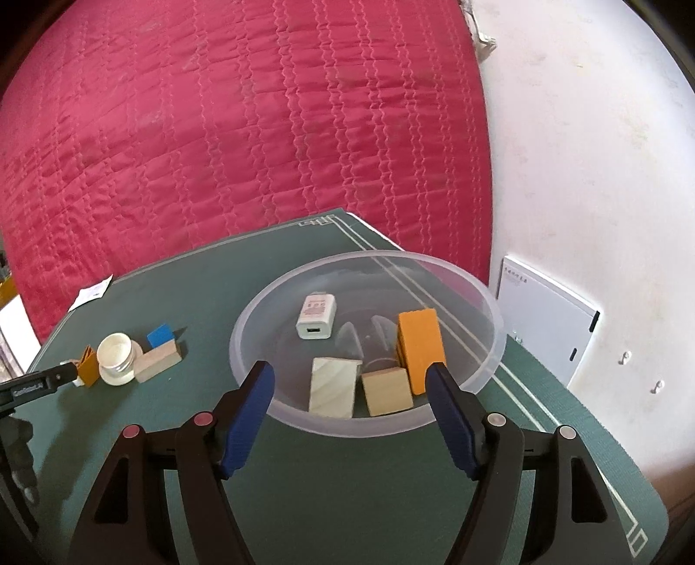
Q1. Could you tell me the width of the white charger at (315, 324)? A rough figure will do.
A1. 3 cm.

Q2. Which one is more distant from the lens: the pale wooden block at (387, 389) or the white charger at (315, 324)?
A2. The white charger.

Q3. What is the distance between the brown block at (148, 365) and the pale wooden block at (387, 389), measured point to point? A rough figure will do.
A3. 24 cm.

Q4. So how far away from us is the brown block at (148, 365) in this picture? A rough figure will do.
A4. 21 cm.

